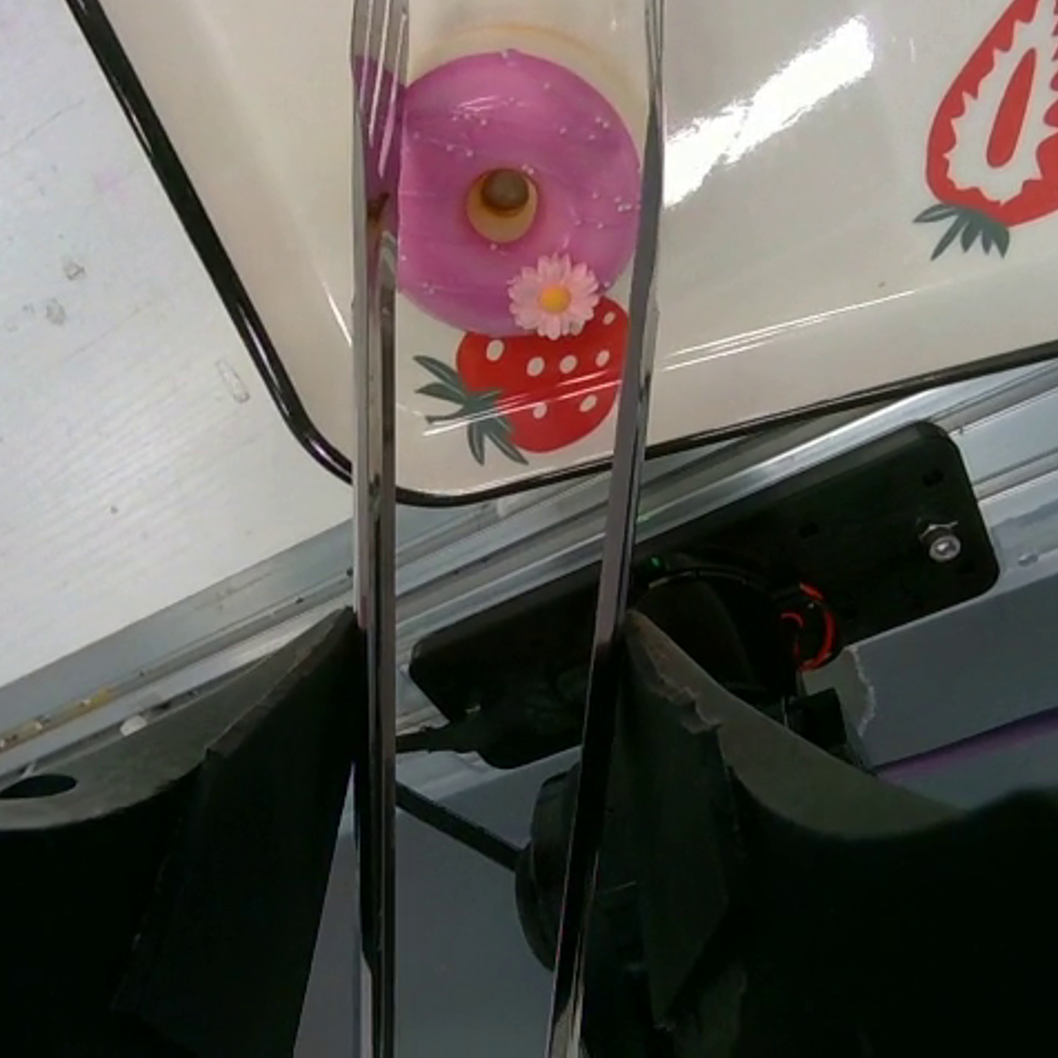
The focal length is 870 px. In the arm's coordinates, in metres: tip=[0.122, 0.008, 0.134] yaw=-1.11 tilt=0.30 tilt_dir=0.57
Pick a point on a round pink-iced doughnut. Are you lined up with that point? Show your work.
Round pink-iced doughnut: at (516, 112)
Spot straight below the gripper: (520, 360)
Gap right in the picture ≈ 0.001 m
Gap up in the picture ≈ 0.070 m
Picture right, in the arm's axes = (cos(yaw), sin(yaw)) = (cos(-1.11), sin(-1.11)) = (0.445, -0.896)
Picture up, in the arm's axes = (-sin(yaw), cos(yaw)) = (0.896, 0.445)
Move = gap right × picture right + gap up × picture up = 0.001 × (0.445, -0.896) + 0.070 × (0.896, 0.445) = (0.063, 0.030) m
Goal = tip + move = (0.122, 0.008) + (0.063, 0.030) = (0.185, 0.038) m
Distance to move = √(0.063² + 0.030²) = 0.070 m
Lined up (within 0.02 m)? 0.070 ≥ 0.02, so no
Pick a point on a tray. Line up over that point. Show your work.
Tray: at (927, 185)
Spot straight below the gripper: (520, 360)
Gap right in the picture ≈ 0.105 m
Gap up in the picture ≈ 0.050 m
Picture right, in the arm's axes = (cos(yaw), sin(yaw)) = (cos(-1.11), sin(-1.11)) = (0.445, -0.896)
Picture up, in the arm's axes = (-sin(yaw), cos(yaw)) = (0.896, 0.445)
Move = gap right × picture right + gap up × picture up = 0.105 × (0.445, -0.896) + 0.050 × (0.896, 0.445) = (0.092, -0.072) m
Goal = tip + move = (0.122, 0.008) + (0.092, -0.072) = (0.214, -0.064) m
Distance to move = √(0.092² + (-0.072)²) = 0.117 m
Lined up before moving (within 0.02 m)? 0.117 ≥ 0.02, so no
